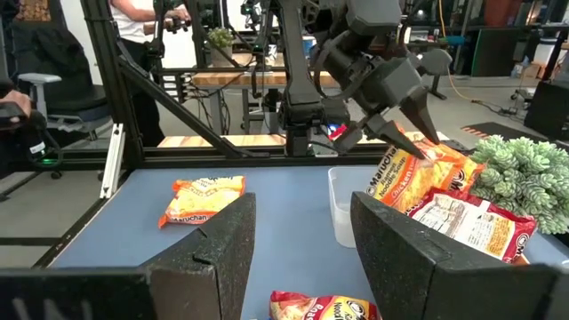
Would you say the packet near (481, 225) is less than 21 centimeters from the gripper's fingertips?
nope
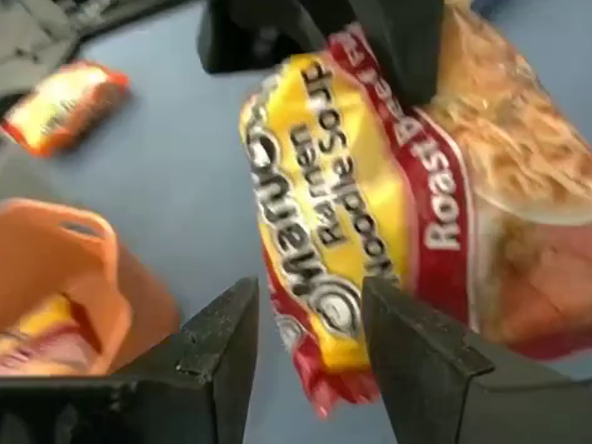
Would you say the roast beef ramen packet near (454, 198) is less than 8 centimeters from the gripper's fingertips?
yep
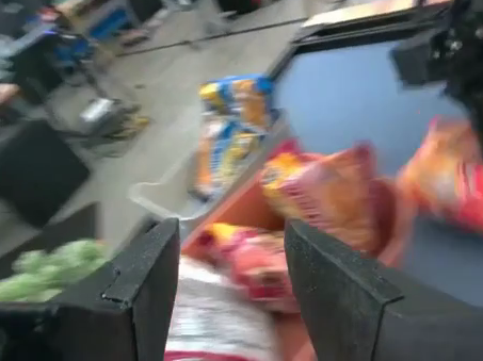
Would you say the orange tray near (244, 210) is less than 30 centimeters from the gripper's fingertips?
yep
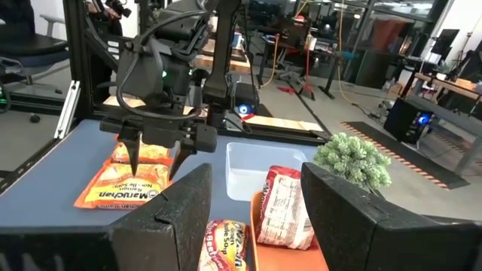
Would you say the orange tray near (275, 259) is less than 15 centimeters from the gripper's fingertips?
nope
